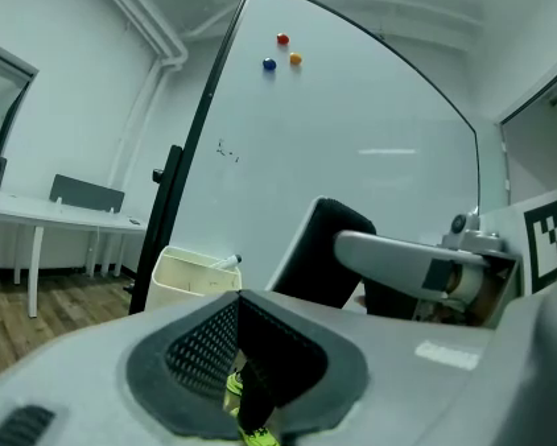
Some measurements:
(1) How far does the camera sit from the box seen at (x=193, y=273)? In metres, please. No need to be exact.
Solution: about 0.27 m
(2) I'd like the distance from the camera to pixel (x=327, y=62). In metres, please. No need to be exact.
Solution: about 0.40 m
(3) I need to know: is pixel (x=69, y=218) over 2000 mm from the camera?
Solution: no
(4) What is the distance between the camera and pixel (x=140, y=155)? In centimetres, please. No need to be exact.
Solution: about 188 cm
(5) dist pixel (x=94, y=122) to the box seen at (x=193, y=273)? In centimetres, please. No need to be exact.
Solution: about 217 cm
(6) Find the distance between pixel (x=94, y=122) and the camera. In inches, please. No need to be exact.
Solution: about 49 in
